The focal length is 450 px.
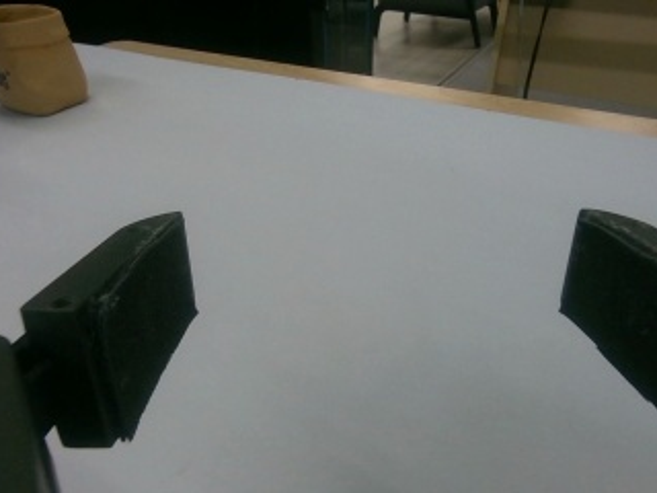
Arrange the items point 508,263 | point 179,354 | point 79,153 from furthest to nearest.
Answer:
1. point 79,153
2. point 508,263
3. point 179,354

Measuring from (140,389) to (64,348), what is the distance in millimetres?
16

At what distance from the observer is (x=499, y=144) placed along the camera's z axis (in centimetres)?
33.7

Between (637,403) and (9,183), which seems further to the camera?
(9,183)

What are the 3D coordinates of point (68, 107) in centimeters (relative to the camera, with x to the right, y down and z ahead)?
(-24.2, -12.9, 42.3)

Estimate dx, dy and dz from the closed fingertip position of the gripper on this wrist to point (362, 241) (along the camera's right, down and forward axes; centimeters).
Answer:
(0.6, -0.9, 13.7)

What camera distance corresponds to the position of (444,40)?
325.8 cm

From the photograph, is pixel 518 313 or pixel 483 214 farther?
pixel 483 214

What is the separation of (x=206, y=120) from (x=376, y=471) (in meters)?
0.329

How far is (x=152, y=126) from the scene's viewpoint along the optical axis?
1.268 feet

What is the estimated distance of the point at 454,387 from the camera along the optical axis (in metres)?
0.172

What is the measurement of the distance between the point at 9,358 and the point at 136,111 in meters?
0.398

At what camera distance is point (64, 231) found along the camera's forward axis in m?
0.266

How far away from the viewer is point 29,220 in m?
0.276

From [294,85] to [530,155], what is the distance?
0.817ft

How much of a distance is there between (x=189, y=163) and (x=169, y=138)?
2.05 inches

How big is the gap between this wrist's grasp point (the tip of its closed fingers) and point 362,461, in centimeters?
7.7

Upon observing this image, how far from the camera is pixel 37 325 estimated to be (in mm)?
66

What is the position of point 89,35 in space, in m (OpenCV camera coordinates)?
(-0.636, -0.561, 1.206)

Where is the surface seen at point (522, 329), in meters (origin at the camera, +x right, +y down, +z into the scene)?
(0.085, 0.036, 0.192)

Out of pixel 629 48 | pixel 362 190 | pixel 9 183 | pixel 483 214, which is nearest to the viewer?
pixel 483 214

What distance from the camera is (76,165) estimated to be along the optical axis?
13.12 inches

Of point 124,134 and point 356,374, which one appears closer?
point 356,374

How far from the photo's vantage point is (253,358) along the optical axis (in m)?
0.189

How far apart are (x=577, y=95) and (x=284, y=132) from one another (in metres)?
1.349

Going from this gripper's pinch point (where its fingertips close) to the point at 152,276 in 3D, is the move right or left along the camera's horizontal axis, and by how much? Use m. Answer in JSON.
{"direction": "left", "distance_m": 0.046}

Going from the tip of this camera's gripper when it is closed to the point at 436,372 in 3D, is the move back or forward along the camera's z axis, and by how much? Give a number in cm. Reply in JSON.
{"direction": "forward", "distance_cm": 6.5}
